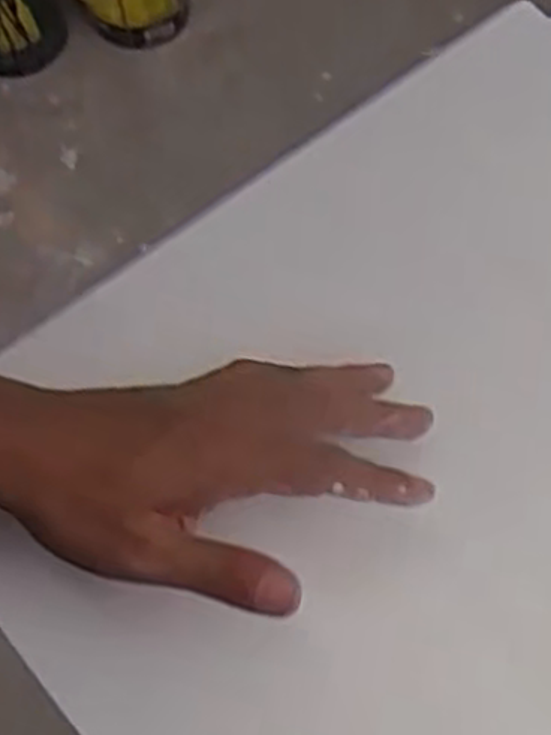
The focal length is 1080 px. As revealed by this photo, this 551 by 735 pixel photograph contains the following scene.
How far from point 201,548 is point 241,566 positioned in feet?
0.056

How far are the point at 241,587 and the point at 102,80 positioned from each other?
140.0cm

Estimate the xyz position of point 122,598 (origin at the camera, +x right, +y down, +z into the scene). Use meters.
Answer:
(-0.069, 0.105, 0.490)

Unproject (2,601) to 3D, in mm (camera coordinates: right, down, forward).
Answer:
(-120, 104, 483)

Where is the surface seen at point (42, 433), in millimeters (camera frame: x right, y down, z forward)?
(-89, 26, 428)

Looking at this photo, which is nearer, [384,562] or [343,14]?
[384,562]

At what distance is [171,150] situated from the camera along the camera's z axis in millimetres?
1670

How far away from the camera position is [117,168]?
1670 mm

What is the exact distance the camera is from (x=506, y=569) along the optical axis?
508 millimetres

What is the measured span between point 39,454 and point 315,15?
4.773 feet

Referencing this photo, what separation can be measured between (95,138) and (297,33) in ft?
1.148

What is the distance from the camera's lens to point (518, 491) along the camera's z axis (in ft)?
1.724

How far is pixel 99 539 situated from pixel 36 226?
1304mm

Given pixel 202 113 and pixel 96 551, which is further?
pixel 202 113

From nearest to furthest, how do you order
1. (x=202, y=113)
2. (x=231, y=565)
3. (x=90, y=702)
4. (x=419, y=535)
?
(x=231, y=565) < (x=90, y=702) < (x=419, y=535) < (x=202, y=113)

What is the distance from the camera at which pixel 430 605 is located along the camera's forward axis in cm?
49.8

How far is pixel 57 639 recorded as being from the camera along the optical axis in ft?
1.567

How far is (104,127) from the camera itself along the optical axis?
1.678 m

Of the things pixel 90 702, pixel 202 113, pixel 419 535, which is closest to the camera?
pixel 90 702

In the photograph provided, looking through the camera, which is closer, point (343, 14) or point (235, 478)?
point (235, 478)

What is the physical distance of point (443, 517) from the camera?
1.722ft

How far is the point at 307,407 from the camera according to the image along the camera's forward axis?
0.461 metres
